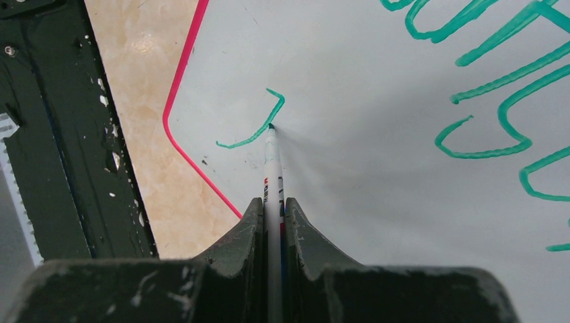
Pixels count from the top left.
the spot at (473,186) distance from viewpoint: 13 cm
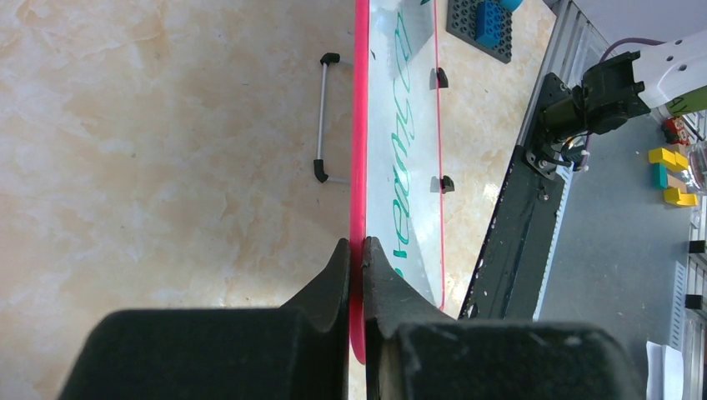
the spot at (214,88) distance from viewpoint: 36 cm
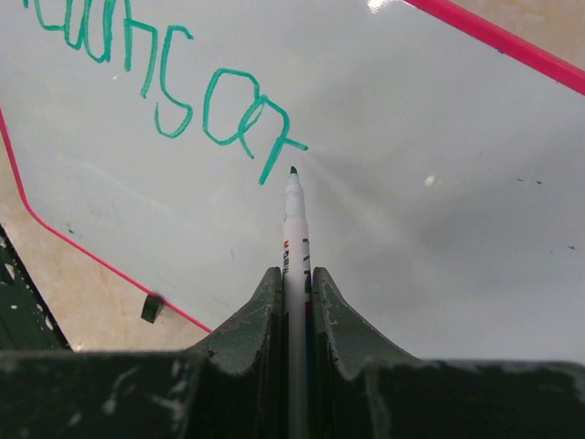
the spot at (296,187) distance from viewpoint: 17 cm
